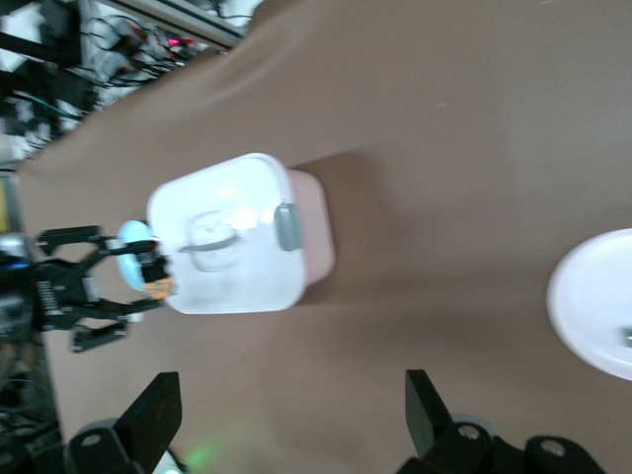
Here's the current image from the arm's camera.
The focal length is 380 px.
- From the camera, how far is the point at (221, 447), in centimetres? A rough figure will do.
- The point at (221, 447) sits about 90 centimetres away.
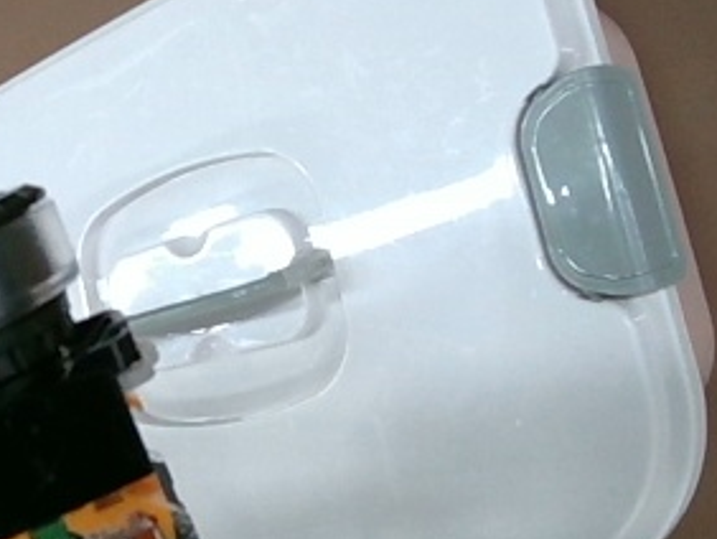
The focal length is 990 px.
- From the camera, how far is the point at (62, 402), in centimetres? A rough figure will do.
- The point at (62, 402) sits about 15 centimetres away.
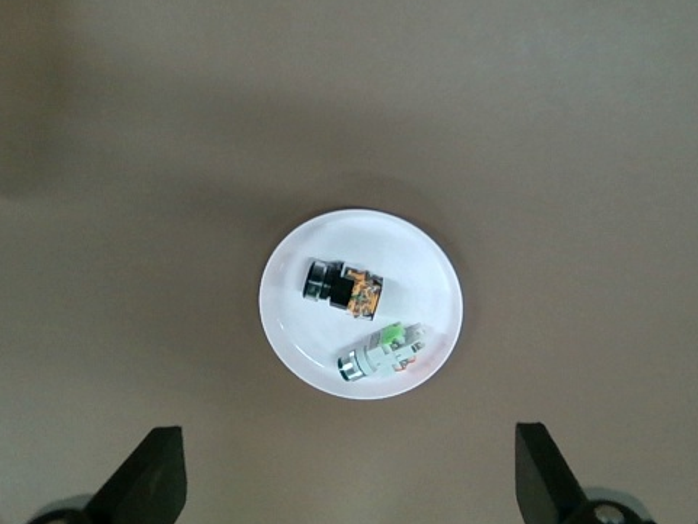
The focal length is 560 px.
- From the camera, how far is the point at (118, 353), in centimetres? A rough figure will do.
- The point at (118, 353) sits about 58 centimetres away.
